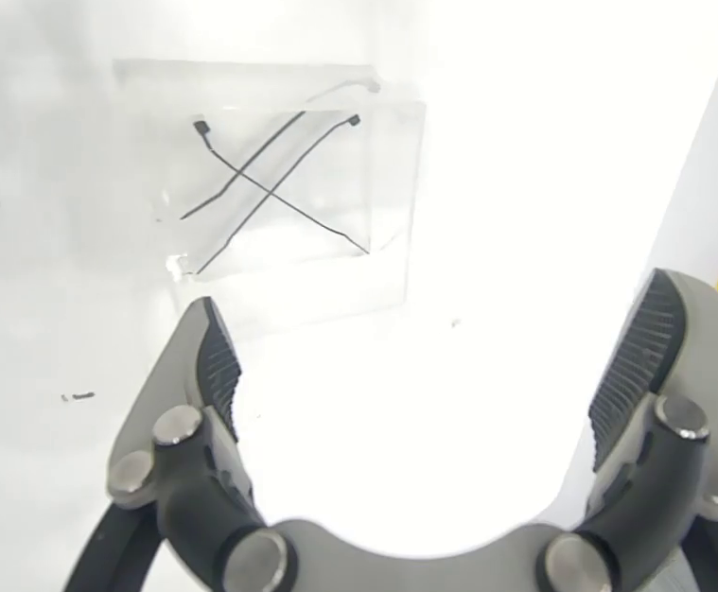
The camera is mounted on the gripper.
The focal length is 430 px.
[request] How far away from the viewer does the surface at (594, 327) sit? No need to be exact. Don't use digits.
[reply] Fourteen inches.
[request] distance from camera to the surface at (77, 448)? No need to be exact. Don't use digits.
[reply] Ten inches.
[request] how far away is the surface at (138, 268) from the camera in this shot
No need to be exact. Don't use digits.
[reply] Eight inches.
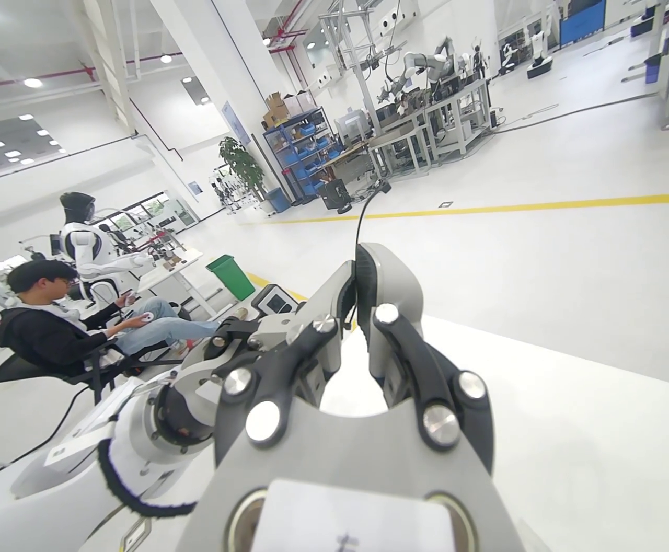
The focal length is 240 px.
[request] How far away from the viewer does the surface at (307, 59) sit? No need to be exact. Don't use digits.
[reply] Two hundred thirty-eight inches.
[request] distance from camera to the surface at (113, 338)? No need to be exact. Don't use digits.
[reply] Sixty-two inches.
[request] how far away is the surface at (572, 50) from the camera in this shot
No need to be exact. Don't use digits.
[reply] One hundred eighty-three inches.
